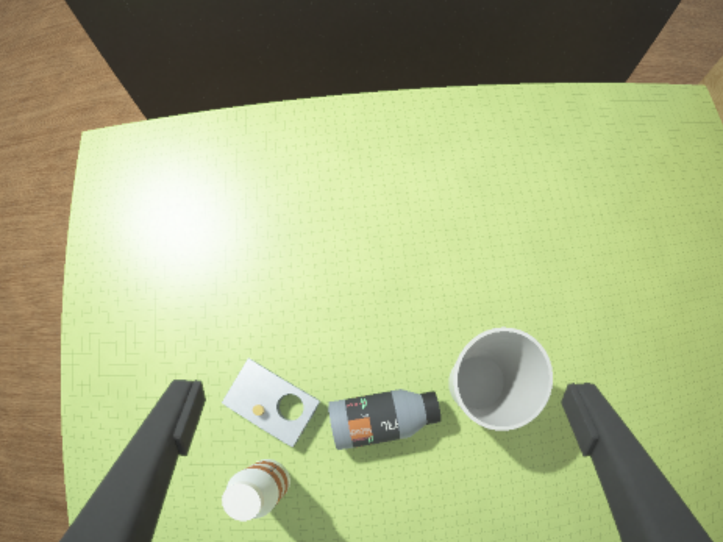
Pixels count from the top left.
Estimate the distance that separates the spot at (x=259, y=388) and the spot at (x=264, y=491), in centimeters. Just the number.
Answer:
11.3
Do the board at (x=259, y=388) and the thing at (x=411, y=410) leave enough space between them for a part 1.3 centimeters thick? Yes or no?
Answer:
No
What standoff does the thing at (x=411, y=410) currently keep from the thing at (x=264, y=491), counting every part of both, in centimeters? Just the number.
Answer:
5.5
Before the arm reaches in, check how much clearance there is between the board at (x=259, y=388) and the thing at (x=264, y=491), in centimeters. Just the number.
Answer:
2.3
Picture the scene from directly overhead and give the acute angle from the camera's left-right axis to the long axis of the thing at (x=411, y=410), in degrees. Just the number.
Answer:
10
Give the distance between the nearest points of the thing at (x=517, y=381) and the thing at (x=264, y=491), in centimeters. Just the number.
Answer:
16.3
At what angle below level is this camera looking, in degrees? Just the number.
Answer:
76
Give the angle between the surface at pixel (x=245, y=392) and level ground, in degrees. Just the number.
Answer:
0
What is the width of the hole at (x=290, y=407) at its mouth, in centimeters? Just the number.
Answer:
2.6
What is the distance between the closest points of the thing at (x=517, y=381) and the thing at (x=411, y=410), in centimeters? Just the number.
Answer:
1.4
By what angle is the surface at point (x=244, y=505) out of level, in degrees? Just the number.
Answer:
0
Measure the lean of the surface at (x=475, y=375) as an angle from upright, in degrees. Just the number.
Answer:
90
